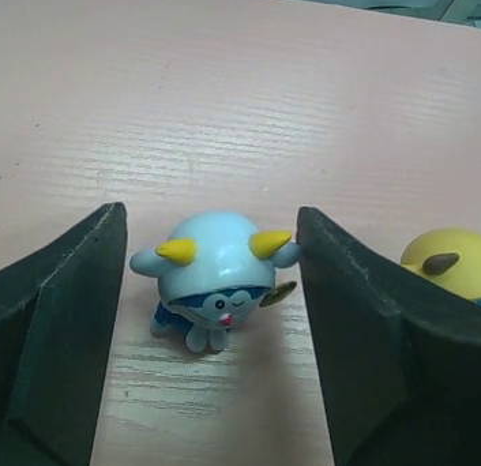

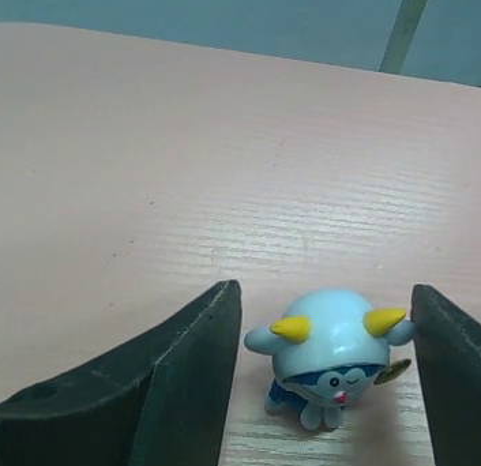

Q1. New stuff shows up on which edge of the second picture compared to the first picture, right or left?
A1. left

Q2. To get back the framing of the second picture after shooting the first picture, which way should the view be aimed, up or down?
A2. up

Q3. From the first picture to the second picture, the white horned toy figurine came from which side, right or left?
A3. left

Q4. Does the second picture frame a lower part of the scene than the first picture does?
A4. no

